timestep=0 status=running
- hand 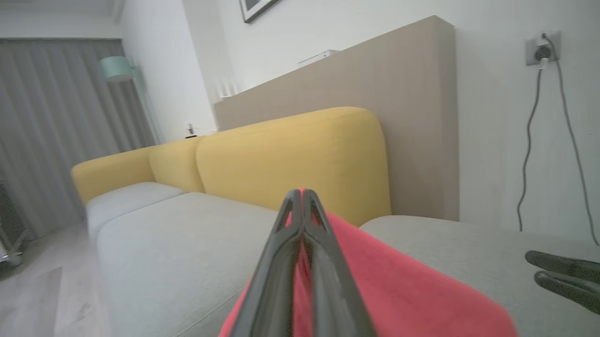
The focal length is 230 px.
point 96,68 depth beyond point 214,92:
0.89 m
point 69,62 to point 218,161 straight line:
2.77 m
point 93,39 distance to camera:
2.55 m
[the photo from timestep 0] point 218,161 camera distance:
1.23 m
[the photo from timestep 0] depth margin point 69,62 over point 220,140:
1.23 m
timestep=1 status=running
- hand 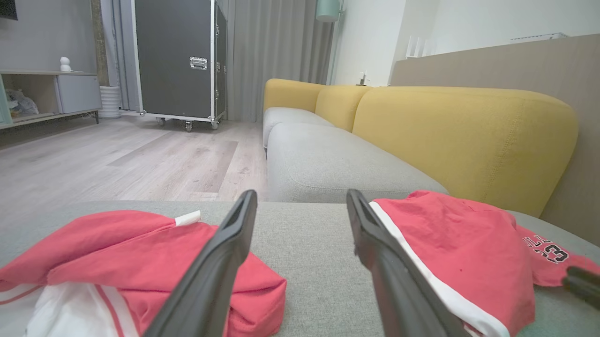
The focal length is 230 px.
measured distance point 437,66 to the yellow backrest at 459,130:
0.78 m
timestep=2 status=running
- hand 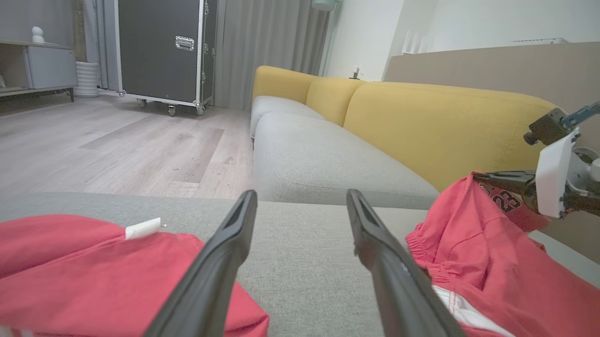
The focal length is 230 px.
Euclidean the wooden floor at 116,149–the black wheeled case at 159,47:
1.24 m
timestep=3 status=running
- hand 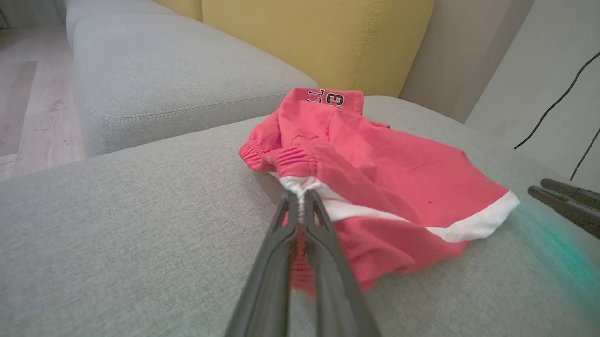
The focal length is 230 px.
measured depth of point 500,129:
0.86 m
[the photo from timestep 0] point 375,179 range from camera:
0.81 m
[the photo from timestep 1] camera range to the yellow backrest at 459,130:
0.79 m
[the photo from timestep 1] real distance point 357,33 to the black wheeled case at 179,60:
1.86 m
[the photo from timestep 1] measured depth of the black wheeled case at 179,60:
2.16 m
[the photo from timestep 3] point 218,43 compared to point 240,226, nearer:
Point 240,226
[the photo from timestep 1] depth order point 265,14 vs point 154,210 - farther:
Point 265,14
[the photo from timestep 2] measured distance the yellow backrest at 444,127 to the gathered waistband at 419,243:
0.66 m
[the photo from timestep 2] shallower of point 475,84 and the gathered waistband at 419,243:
The gathered waistband at 419,243
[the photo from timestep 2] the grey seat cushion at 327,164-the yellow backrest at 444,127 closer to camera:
The grey seat cushion
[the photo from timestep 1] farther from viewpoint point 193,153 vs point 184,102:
Point 184,102
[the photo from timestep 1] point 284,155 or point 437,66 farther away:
Point 437,66
